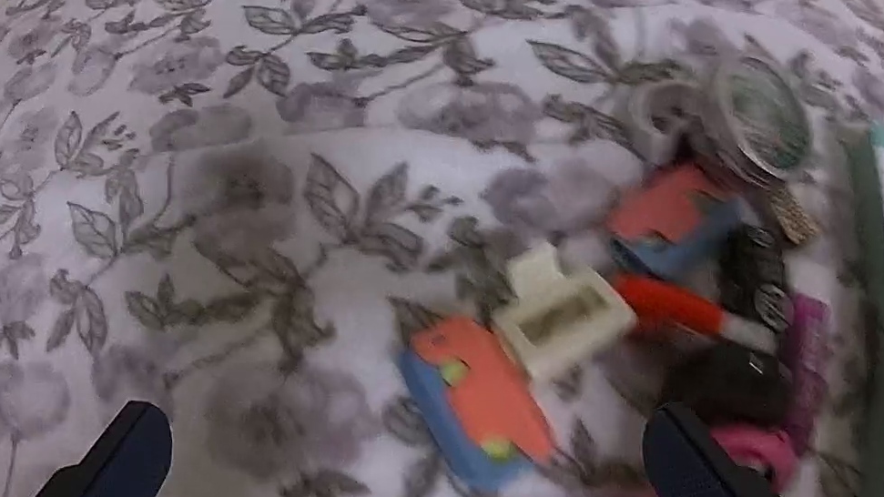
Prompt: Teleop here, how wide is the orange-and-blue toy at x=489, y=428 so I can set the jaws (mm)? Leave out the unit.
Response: 43

